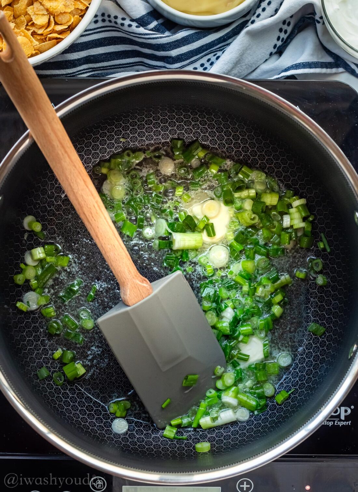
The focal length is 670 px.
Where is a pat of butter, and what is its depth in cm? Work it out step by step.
Location: (215, 220)
Edges: (199, 203), (225, 236)
Size in pixels = √((225 − 199)² + (236 − 203)²) = 42 px
Actual size ≈ 3.4 cm
Depth = focal length × actual size / size in pixels = 670 × 3.4 / 42 = 54.2 cm
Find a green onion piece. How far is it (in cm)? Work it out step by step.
Location: (186, 240)
Edges: (172, 241), (202, 240)
Size in pixels = √((202 − 172)² + (241 − 240)²) = 30 px
Actual size ≈ 2.4 cm
Depth = focal length × actual size / size in pixels = 670 × 2.4 / 30 = 53.6 cm
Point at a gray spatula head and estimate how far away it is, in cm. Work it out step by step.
Location: (163, 347)
Edges: (152, 285), (178, 414)
Size in pixels = √((178 − 152)² + (414 − 285)²) = 132 px
Actual size ≈ 10.1 cm
Depth = focal length × actual size / size in pixels = 670 × 10.1 / 132 = 51.3 cm
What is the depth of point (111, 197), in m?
0.557
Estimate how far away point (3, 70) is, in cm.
40.9
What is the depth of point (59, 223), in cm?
54.9
